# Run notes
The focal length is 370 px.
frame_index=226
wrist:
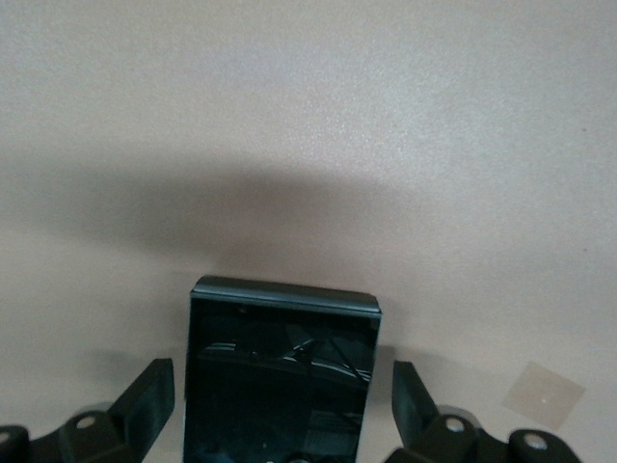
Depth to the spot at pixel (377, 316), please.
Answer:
From where the picture was taken, the spot at pixel (377, 316) is about 13.6 centimeters away.
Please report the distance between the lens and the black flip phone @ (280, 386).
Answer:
The range from the camera to the black flip phone @ (280, 386) is 13.9 centimeters.
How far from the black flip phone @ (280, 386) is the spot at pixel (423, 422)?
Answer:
The estimated distance from the black flip phone @ (280, 386) to the spot at pixel (423, 422) is 5.3 centimeters.
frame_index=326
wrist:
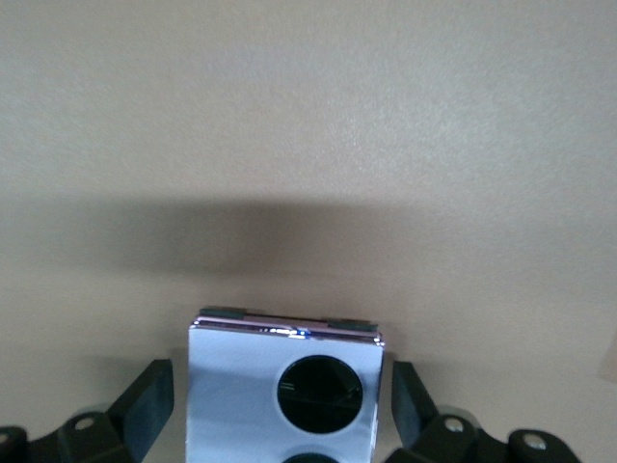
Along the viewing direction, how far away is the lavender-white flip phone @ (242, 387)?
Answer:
Looking through the camera, the lavender-white flip phone @ (242, 387) is about 13.8 centimeters away.
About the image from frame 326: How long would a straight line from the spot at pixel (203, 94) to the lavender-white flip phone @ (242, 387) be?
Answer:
The distance from the spot at pixel (203, 94) to the lavender-white flip phone @ (242, 387) is 11.3 centimeters.
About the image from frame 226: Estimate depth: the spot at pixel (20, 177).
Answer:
From the look of it, the spot at pixel (20, 177) is 14.6 centimeters from the camera.
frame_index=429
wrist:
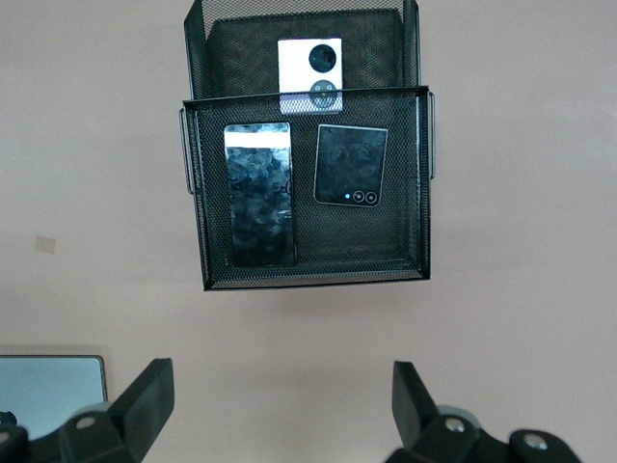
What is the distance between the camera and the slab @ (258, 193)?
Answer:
The slab @ (258, 193) has a depth from the camera of 41.3 centimeters.
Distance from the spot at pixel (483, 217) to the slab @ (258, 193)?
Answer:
The distance separating the slab @ (258, 193) and the spot at pixel (483, 217) is roughly 33.8 centimeters.
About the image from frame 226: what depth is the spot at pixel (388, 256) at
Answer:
The spot at pixel (388, 256) has a depth from the camera of 15.2 centimeters.
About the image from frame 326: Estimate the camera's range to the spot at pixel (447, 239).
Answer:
The depth at the spot at pixel (447, 239) is 14.7 centimeters.
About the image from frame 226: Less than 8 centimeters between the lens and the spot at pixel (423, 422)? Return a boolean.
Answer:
False
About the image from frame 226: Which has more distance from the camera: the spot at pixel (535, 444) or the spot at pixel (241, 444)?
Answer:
When the spot at pixel (241, 444) and the spot at pixel (535, 444) are compared by camera distance, the farther is the spot at pixel (241, 444).
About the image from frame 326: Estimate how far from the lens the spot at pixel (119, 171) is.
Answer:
Relative to the camera, the spot at pixel (119, 171) sits at a depth of 15.0 centimeters.
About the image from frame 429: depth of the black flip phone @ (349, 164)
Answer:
The distance from the camera to the black flip phone @ (349, 164) is 40.1 centimeters.
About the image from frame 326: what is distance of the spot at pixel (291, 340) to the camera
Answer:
Seen from the camera, the spot at pixel (291, 340) lies at a depth of 13.5 centimeters.
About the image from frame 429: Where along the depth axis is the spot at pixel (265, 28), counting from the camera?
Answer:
The camera sees the spot at pixel (265, 28) at a depth of 50.5 centimeters.
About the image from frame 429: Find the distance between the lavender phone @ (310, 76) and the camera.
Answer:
The lavender phone @ (310, 76) lies at roughly 43.9 centimeters from the camera.
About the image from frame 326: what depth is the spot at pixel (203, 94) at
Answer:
The distance from the camera to the spot at pixel (203, 94) comes out to 14.5 centimeters.
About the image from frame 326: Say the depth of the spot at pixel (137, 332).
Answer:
The range from the camera to the spot at pixel (137, 332) is 15.9 centimeters.
